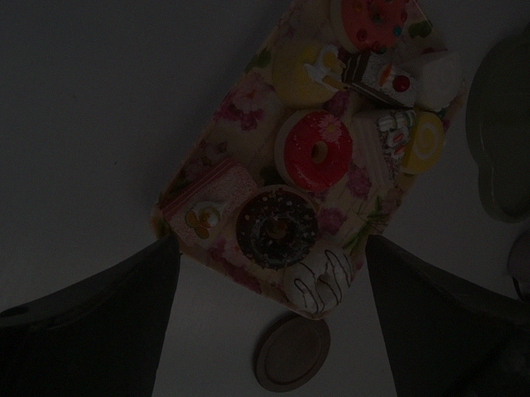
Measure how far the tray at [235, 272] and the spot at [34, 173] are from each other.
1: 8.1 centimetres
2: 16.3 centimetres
2
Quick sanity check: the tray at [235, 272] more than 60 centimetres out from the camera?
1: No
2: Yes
1
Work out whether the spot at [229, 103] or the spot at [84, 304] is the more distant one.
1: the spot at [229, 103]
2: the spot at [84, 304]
1
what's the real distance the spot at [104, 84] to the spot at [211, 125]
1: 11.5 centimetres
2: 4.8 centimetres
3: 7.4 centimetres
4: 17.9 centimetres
3
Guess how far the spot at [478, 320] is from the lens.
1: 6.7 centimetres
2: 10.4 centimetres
1
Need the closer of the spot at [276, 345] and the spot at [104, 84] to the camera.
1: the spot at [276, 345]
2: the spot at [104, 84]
2
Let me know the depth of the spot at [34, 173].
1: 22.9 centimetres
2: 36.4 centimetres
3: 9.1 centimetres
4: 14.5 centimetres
1
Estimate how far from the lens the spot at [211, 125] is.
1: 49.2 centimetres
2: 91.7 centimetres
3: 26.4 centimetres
3
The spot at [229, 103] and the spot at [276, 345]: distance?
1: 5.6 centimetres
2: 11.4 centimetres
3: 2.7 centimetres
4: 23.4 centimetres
4
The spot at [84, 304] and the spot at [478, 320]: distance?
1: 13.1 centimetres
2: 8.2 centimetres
2
